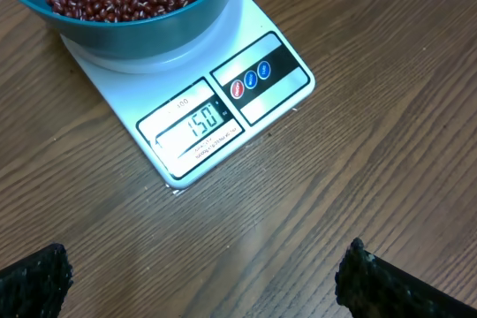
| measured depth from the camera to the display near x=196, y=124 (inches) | 8.9 |
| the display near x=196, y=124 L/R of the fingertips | left |
